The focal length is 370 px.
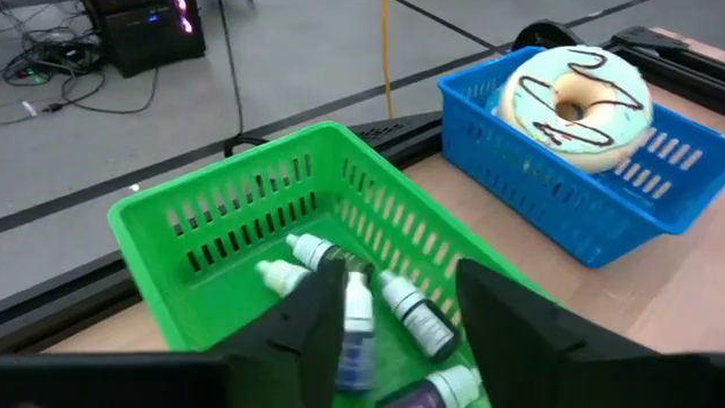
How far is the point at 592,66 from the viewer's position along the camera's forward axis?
21.2 cm

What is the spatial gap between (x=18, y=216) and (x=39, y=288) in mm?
1422

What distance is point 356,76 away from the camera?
1950mm

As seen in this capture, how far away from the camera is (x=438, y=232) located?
157 millimetres

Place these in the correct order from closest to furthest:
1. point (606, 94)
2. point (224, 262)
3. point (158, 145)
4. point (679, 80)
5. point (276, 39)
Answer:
point (224, 262) → point (606, 94) → point (679, 80) → point (158, 145) → point (276, 39)

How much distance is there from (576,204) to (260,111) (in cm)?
164.5

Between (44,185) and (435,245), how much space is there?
5.284 feet

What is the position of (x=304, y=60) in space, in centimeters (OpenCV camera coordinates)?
(-31.8, -79.2, 204.2)

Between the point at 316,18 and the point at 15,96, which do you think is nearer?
the point at 15,96

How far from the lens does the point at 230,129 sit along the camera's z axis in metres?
1.56

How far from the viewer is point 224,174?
16.8 centimetres

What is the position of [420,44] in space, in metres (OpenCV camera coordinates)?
(0.358, -0.994, 2.299)

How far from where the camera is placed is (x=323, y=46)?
216.7cm

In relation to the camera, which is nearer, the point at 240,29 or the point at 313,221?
the point at 313,221

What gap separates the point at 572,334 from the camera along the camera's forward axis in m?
0.06

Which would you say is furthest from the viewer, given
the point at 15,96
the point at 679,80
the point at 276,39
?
the point at 276,39

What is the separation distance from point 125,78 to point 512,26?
7.916ft

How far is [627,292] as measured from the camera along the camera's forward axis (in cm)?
20.2

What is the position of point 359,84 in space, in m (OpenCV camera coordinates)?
(-0.015, -0.613, 1.897)

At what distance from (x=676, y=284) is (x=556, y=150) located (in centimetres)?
10.5

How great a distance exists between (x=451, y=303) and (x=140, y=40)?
2135mm

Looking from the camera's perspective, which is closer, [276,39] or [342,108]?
[342,108]

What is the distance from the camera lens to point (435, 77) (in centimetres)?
201.2
